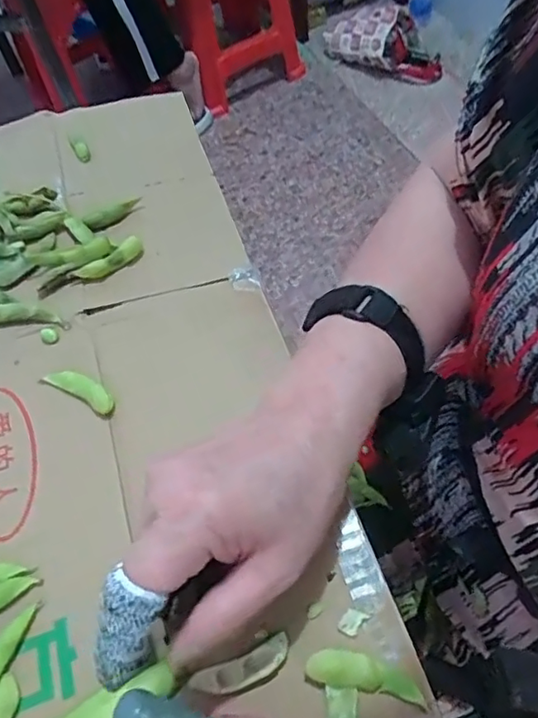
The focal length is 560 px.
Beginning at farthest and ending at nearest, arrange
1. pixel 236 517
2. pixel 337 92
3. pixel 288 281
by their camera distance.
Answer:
1. pixel 337 92
2. pixel 288 281
3. pixel 236 517

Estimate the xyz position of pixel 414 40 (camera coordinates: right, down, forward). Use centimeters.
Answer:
(41.0, -89.4, 159.2)

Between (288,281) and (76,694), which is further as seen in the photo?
(288,281)

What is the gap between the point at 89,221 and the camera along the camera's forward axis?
417 millimetres

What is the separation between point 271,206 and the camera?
1.430 m

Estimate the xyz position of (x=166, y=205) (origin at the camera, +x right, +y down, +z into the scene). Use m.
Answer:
(-0.080, -0.120, 0.443)

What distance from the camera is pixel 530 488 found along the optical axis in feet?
0.989

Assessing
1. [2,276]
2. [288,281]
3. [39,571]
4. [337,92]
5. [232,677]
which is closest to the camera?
[232,677]

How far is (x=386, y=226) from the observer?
1.176 feet

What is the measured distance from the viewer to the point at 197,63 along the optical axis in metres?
1.561

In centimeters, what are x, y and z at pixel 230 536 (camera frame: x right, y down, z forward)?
(-1.5, 6.9, 21.7)

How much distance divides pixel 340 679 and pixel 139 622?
10.1cm

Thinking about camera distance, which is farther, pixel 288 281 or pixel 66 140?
pixel 288 281

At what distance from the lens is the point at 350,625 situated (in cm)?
26.0

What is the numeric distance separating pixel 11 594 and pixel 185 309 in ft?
0.639

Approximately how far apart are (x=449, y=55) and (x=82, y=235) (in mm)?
1583

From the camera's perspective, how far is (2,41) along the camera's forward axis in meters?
1.611

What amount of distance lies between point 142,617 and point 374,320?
18.4 centimetres

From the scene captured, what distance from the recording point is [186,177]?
0.457m

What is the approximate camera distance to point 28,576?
0.287 m

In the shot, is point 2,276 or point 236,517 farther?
point 2,276

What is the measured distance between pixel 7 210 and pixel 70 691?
32.1 cm

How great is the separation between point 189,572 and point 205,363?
16.0 centimetres
